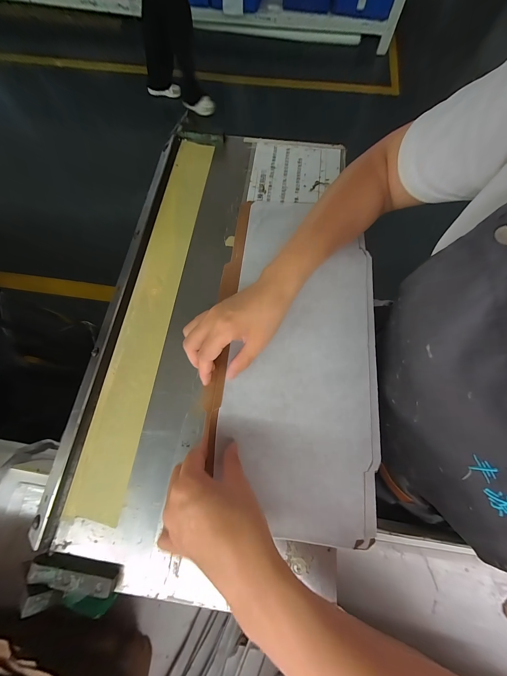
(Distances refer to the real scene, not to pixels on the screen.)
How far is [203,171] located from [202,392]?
352 mm

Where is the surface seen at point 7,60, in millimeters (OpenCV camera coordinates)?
(-1620, -1826, 1640)

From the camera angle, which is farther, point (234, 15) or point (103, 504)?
point (234, 15)

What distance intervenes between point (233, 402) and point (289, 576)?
160 millimetres

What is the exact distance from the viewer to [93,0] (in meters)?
1.574

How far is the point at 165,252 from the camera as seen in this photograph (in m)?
0.372

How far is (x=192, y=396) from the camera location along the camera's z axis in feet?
0.992

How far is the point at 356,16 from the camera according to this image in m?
1.644

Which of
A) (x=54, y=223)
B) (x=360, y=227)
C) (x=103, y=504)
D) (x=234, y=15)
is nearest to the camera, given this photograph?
(x=103, y=504)

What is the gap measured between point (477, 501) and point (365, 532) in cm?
11.6

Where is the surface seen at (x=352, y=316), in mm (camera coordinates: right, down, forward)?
(131, -28, 330)

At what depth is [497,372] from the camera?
182mm

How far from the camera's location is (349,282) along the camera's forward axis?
34.3 cm

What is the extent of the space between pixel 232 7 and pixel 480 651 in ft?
8.620

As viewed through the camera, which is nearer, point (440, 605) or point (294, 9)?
point (440, 605)

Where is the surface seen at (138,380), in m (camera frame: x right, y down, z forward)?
(-0.140, 0.052, 0.305)

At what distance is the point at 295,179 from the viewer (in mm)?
401

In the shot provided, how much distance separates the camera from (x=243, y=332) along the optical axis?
262mm

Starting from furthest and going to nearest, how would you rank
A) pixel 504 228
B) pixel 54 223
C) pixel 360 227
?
pixel 54 223, pixel 360 227, pixel 504 228

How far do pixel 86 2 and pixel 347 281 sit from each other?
2681 mm

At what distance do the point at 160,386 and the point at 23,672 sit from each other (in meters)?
0.264

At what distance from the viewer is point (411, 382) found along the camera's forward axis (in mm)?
259
